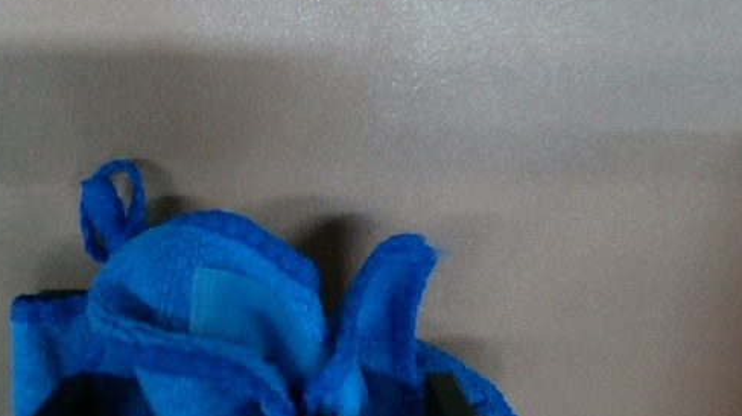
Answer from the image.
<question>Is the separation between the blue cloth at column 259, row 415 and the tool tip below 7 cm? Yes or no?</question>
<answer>yes</answer>
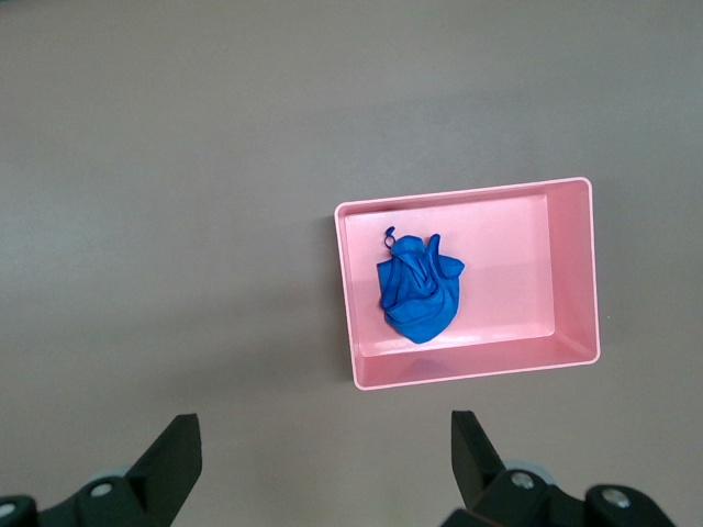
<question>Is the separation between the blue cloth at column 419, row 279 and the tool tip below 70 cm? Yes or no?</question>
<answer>yes</answer>
